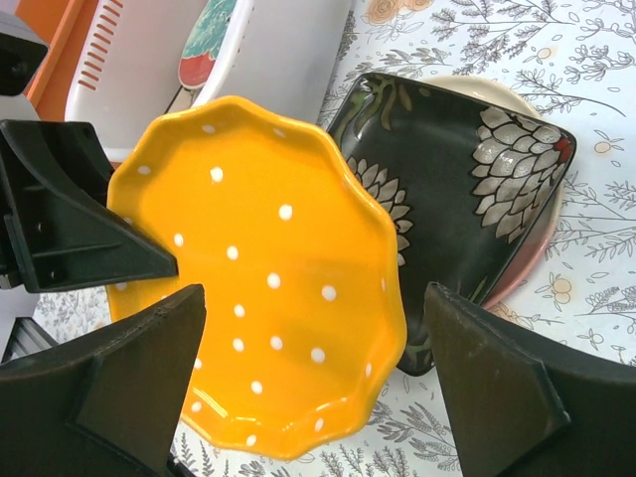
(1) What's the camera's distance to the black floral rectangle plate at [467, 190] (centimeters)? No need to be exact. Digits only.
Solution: 28
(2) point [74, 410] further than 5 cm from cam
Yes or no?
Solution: Yes.
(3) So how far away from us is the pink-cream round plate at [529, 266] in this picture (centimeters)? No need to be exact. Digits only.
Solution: 26
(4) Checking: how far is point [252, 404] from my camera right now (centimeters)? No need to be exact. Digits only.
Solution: 23
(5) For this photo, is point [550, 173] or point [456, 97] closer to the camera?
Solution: point [550, 173]
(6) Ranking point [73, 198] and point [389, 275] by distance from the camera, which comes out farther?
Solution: point [73, 198]
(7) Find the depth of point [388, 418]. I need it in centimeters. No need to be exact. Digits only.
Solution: 30
